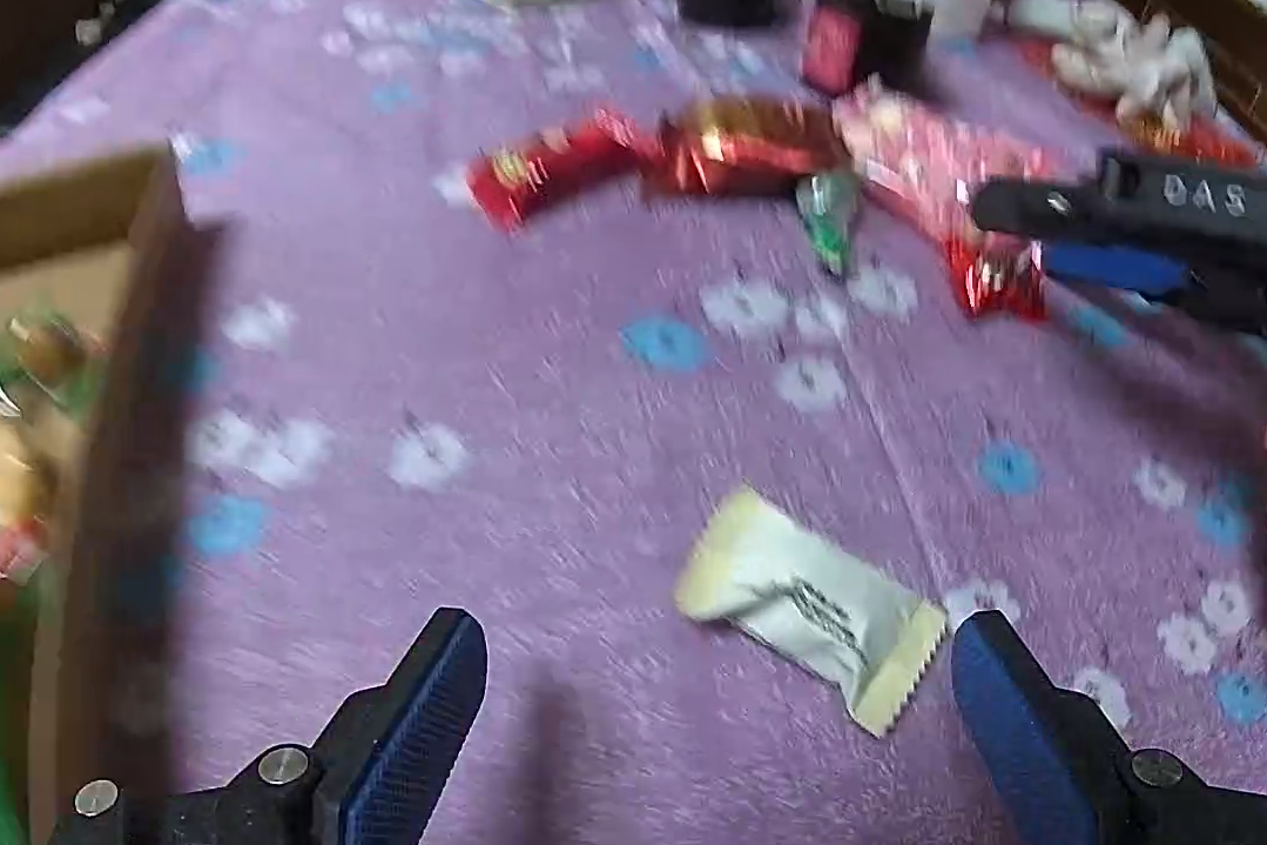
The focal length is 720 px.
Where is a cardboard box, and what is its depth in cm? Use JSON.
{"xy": [130, 334], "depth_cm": 15.5}
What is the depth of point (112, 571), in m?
0.13
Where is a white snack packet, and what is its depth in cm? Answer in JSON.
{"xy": [803, 605], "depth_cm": 14.3}
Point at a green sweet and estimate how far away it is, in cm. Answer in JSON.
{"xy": [828, 213], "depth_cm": 23.9}
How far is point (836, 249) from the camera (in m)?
0.23
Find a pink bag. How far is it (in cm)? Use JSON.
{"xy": [917, 140], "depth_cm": 27.1}
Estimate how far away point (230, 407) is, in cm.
16.9
